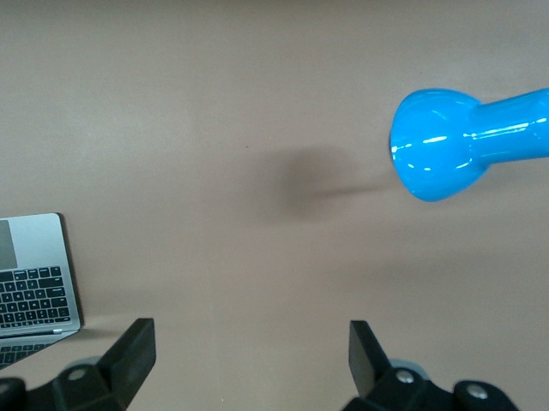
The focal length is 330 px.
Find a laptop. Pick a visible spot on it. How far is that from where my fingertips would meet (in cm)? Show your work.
Where the fingertips would meet: pixel (254, 327), depth ~ 16.4 cm
Laptop: pixel (40, 316), depth ~ 57.3 cm
Ahead = object depth - fingertip depth = 57.3 - 16.4 = 40.9 cm
Right of the fingertips ~ -40.1 cm
Down from the fingertips ~ 13.2 cm
Total distance = sqrt(ahead**2 + right**2 + down**2) = sqrt(40.9**2 + (-40.1)**2 + 13.2**2) = 58.8 cm
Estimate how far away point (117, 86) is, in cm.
53.7
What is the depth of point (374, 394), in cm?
9.7
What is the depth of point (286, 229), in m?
0.574
